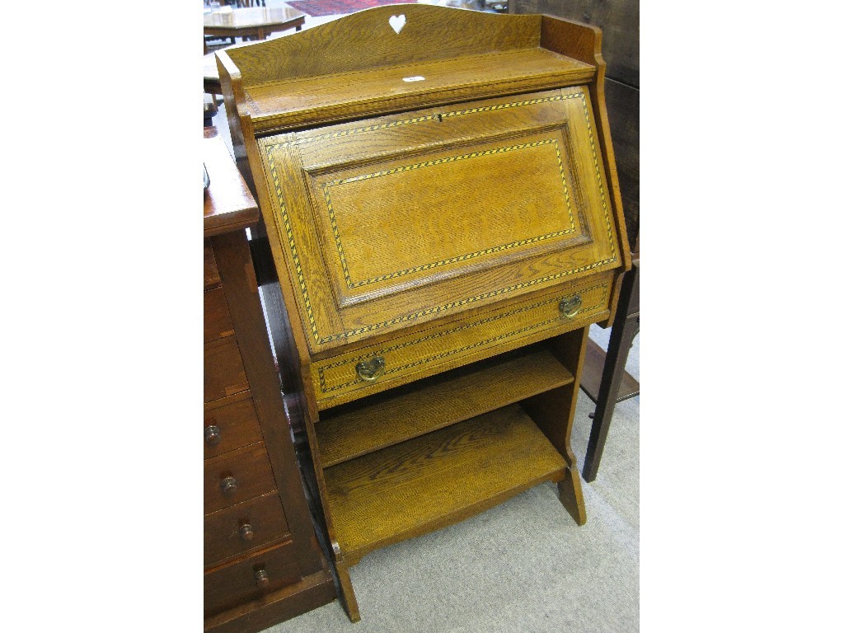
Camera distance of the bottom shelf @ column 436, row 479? 2.091 meters
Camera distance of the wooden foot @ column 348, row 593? 1.942 meters
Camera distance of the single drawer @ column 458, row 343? 1.665 meters
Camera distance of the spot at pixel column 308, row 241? 1.479 meters
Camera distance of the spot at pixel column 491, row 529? 2.184 meters
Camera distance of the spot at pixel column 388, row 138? 1.529 meters
